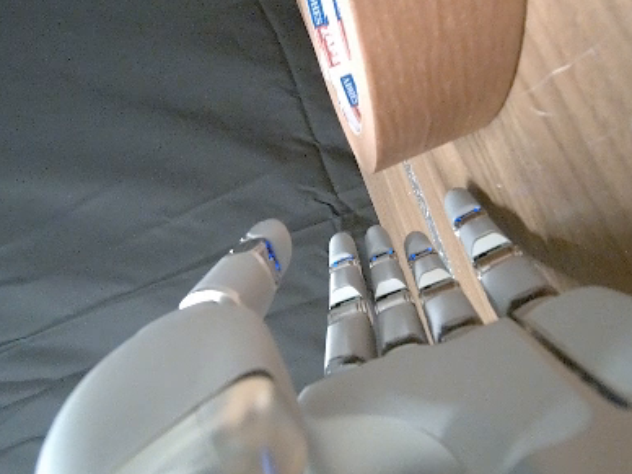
Input: Guess how far the tape located at column 412, row 39 is from the lens. (in centimeters) Leave out the unit. (Use "N/A" if it's out of view.)
Output: 10.5
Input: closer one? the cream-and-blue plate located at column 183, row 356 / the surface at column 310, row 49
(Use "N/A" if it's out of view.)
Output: N/A
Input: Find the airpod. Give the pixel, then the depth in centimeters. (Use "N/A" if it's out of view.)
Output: N/A
